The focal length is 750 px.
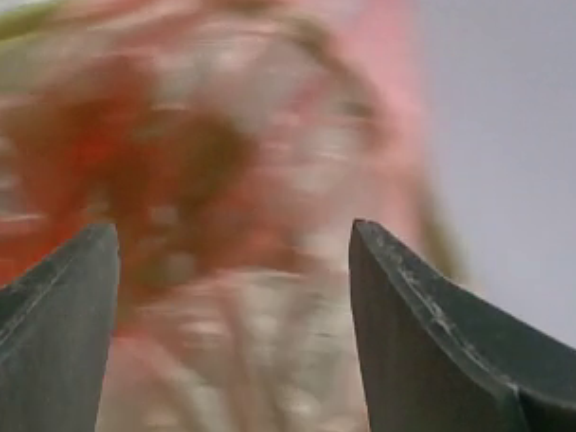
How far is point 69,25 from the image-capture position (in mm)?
329

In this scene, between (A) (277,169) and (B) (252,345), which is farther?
(A) (277,169)

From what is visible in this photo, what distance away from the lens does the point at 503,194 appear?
76.5 cm

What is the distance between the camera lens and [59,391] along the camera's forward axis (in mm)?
103

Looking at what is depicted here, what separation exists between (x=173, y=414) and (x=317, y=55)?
0.199 m

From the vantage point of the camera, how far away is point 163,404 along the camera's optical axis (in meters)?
0.295

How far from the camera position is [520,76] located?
0.700 m

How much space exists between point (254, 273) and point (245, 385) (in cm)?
5.1

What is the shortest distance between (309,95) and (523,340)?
12.20 inches

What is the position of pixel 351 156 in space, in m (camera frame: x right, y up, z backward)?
(0.032, 0.031, -0.383)

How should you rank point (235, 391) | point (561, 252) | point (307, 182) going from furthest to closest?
point (561, 252) → point (307, 182) → point (235, 391)

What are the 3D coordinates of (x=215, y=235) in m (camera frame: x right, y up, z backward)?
(-0.039, -0.010, -0.397)

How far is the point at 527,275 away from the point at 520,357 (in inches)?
28.85

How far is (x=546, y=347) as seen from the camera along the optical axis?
0.297ft

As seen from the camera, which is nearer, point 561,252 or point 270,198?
point 270,198

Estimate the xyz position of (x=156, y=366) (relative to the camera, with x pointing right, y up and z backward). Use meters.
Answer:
(-0.052, -0.059, -0.298)

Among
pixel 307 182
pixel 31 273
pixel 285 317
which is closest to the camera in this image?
pixel 31 273

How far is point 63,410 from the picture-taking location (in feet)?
0.346

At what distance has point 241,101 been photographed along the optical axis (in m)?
0.397

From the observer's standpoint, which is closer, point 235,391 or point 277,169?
point 235,391

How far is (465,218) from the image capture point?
0.807 m

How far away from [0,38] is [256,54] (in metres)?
0.131

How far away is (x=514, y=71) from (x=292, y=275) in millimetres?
443
